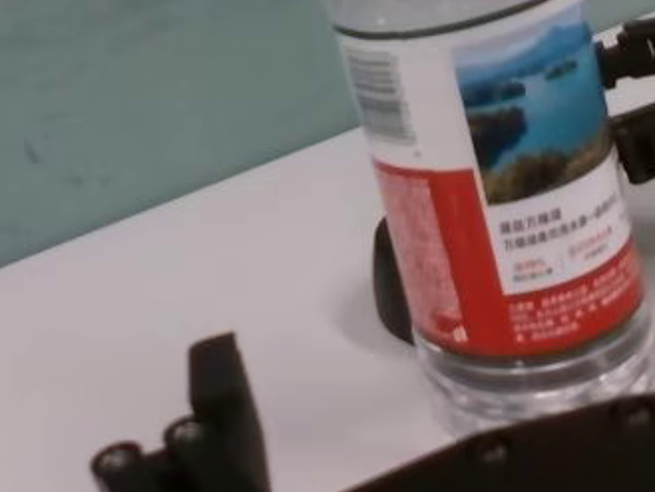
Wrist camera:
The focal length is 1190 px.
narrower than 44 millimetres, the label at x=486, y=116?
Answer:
No.
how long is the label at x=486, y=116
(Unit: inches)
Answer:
~3.4 inches.
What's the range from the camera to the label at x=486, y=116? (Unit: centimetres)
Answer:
~28.7 centimetres.
